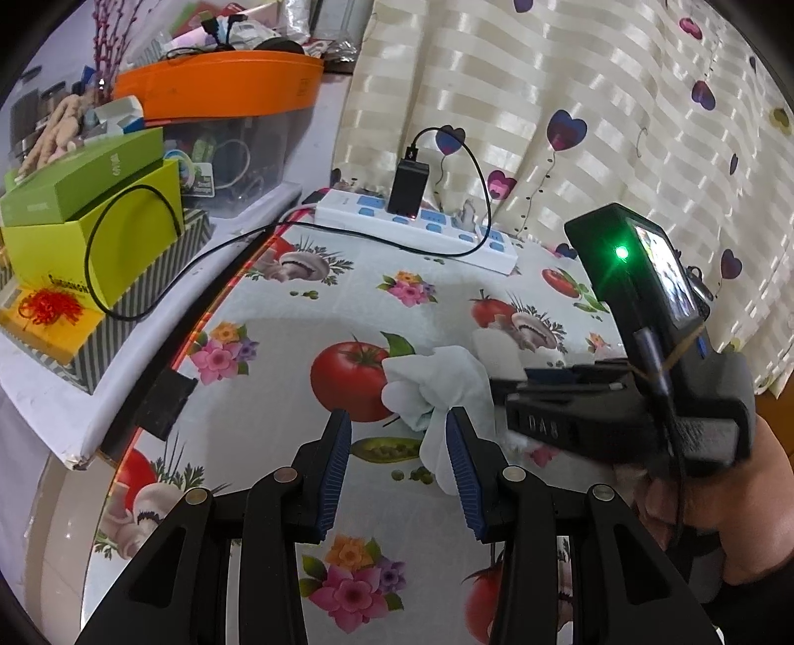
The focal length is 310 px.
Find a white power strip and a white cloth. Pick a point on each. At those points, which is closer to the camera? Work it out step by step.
White power strip: at (434, 231), depth ≈ 34.4 cm
White cloth: at (426, 386), depth ≈ 17.3 cm
Depths: 17.3 < 34.4
Closer to the camera: white cloth
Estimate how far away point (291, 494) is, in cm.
7.1
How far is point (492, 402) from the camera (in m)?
0.17
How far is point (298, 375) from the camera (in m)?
0.20
